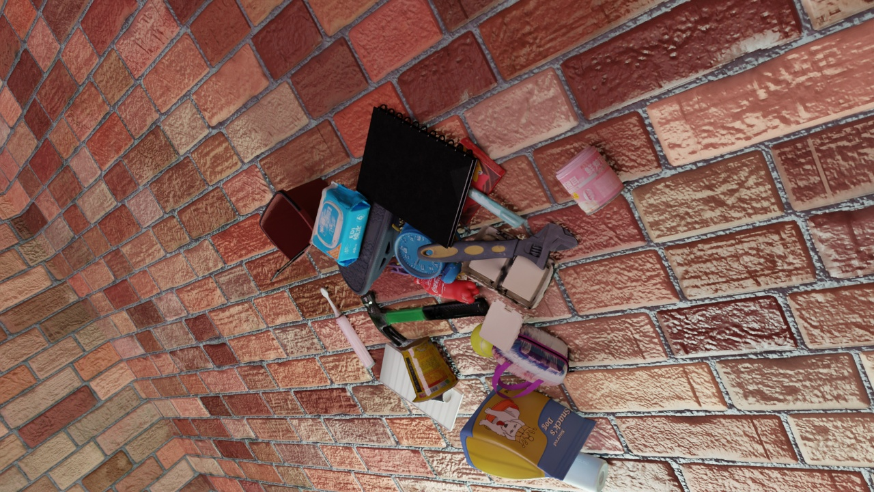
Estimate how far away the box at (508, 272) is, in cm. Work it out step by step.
Opposite edges: (467, 239), (549, 284)
Physical span parallel to the image plane ≈ 16.0 cm
Span in pixels = √((549 − 467)² + (284 − 239)²) = 94 px
Focal length ≈ 630 px
Depth = focal length × physical span ÷ span in pixels = 630 × 16.0 ÷ 94 = 107.2 cm
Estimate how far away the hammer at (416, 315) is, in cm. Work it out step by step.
Opposite edges: (361, 300), (489, 308)
Physical span parallel to the image plane ≈ 26.0 cm
Span in pixels = √((489 − 361)² + (308 − 300)²) = 128 px
Depth = focal length × physical span ÷ span in pixels = 630 × 26.0 ÷ 128 = 128.0 cm
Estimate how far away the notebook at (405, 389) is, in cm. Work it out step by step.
Opposite edges: (381, 362), (458, 413)
Physical span parallel to the image plane ≈ 20.9 cm
Span in pixels = √((458 − 381)² + (413 − 362)²) = 92 px
Depth = focal length × physical span ÷ span in pixels = 630 × 20.9 ÷ 92 = 143.1 cm
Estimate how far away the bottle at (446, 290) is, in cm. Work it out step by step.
Opposite edges: (414, 281), (478, 288)
Physical span parallel to the image plane ≈ 12.1 cm
Span in pixels = √((478 − 414)² + (288 − 281)²) = 64 px
Depth = focal length × physical span ÷ span in pixels = 630 × 12.1 ÷ 64 = 119.1 cm
